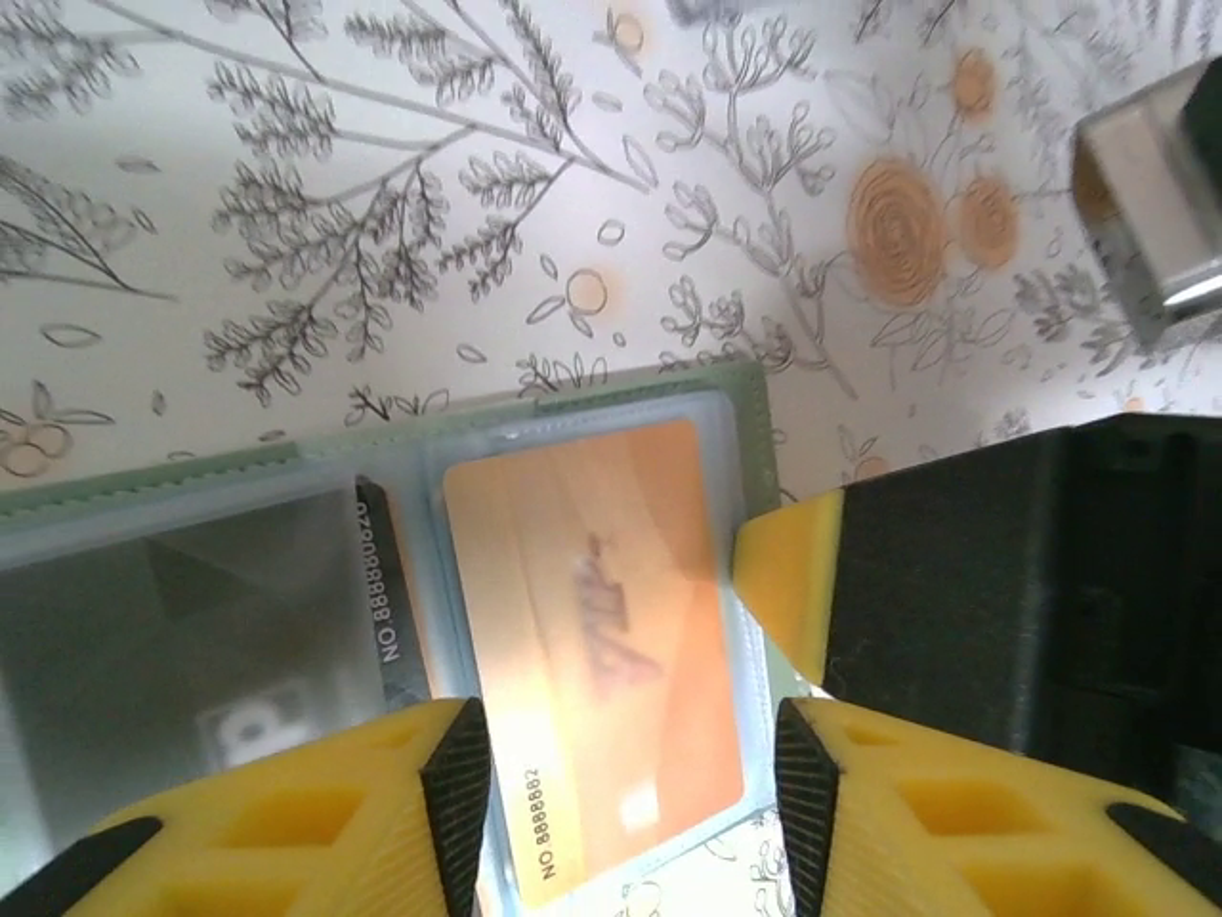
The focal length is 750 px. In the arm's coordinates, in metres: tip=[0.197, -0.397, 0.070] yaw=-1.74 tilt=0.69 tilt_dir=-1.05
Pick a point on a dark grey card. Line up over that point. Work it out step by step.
Dark grey card: at (182, 660)
Spot straight below the gripper: (476, 637)
Offset right in the picture ≈ -0.047 m
Offset up in the picture ≈ 0.004 m
Picture right, in the arm's axes = (cos(yaw), sin(yaw)) = (cos(-1.74), sin(-1.74)) = (-0.168, -0.986)
Picture up, in the arm's axes = (-sin(yaw), cos(yaw)) = (0.986, -0.168)
Move = offset right · picture right + offset up · picture up = -0.047 · (-0.168, -0.986) + 0.004 · (0.986, -0.168) = (0.012, 0.046) m
New position = tip + move = (0.197, -0.397) + (0.012, 0.046) = (0.209, -0.351) m
Distance to move = √(0.012² + 0.046²) = 0.048 m
Lined up already (within 0.02 m)? 0.048 ≥ 0.02, so no
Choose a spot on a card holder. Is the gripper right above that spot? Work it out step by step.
Card holder: at (631, 409)
Spot straight below the gripper: (476, 637)
Offset right in the picture ≈ 0.035 m
Offset up in the picture ≈ 0.043 m
Picture right, in the arm's axes = (cos(yaw), sin(yaw)) = (cos(-1.74), sin(-1.74)) = (-0.168, -0.986)
Picture up, in the arm's axes = (-sin(yaw), cos(yaw)) = (0.986, -0.168)
Move = offset right · picture right + offset up · picture up = 0.035 · (-0.168, -0.986) + 0.043 · (0.986, -0.168) = (0.037, -0.042) m
New position = tip + move = (0.197, -0.397) + (0.037, -0.042) = (0.234, -0.439) m
Distance to move = √(0.037² + (-0.042)²) = 0.056 m
Lined up (within 0.02 m)? 0.056 ≥ 0.02, so no
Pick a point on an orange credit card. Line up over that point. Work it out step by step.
Orange credit card: at (594, 640)
Spot straight below the gripper: (476, 637)
Offset right in the picture ≈ 0.025 m
Offset up in the picture ≈ -0.004 m
Picture right, in the arm's axes = (cos(yaw), sin(yaw)) = (cos(-1.74), sin(-1.74)) = (-0.168, -0.986)
Picture up, in the arm's axes = (-sin(yaw), cos(yaw)) = (0.986, -0.168)
Move = offset right · picture right + offset up · picture up = 0.025 · (-0.168, -0.986) + (-0.004) · (0.986, -0.168) = (-0.008, -0.024) m
New position = tip + move = (0.197, -0.397) + (-0.008, -0.024) = (0.189, -0.421) m
Distance to move = √((-0.008)² + (-0.024)²) = 0.025 m
Lined up already (within 0.02 m)? 0.025 ≥ 0.02, so no
